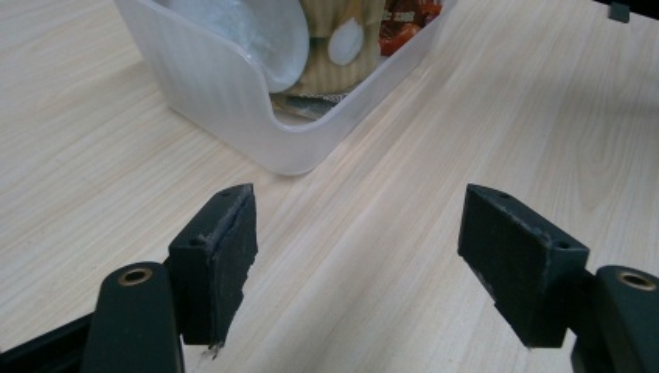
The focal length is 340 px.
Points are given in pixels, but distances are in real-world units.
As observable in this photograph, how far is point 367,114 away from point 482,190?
0.166m

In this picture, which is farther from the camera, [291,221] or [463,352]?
[291,221]

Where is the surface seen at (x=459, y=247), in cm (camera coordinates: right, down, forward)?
(4.2, 2.0, 10.8)

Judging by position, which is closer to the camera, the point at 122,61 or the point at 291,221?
the point at 291,221

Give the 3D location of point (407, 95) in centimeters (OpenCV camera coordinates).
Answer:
(6.6, -7.4, 27.6)

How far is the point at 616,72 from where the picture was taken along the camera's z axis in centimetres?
32.4

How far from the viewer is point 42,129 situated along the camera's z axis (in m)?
0.223

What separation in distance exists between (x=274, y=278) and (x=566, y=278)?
0.134 meters

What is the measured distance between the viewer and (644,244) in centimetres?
20.3

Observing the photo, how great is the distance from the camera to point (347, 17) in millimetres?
191

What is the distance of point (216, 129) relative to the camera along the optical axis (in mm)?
215

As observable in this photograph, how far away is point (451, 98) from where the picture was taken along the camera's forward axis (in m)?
0.278

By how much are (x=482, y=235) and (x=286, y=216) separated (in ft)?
0.408

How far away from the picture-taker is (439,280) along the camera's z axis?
0.180m

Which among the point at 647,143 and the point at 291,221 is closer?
the point at 291,221

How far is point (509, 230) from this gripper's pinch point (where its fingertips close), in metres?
0.046

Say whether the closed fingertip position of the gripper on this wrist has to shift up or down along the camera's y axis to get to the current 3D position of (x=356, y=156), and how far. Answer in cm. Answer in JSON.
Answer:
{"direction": "up", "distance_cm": 2.7}

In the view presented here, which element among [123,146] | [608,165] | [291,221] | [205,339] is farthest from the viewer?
[608,165]

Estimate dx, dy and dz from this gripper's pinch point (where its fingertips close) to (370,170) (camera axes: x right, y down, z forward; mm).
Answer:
(18, -17, 111)

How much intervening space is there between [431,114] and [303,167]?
0.120 m

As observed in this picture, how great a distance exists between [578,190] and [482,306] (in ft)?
0.398

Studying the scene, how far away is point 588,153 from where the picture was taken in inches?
9.84

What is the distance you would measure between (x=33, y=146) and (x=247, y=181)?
0.141 m

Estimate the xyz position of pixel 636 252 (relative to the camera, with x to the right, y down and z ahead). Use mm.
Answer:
(185, 40, 200)

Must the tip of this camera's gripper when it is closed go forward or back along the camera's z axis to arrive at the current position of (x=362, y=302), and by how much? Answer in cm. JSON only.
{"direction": "forward", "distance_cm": 5.7}

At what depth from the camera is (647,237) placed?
20.7 cm

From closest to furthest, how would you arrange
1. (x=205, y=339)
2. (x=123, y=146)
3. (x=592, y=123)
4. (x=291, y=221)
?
(x=205, y=339) → (x=291, y=221) → (x=123, y=146) → (x=592, y=123)
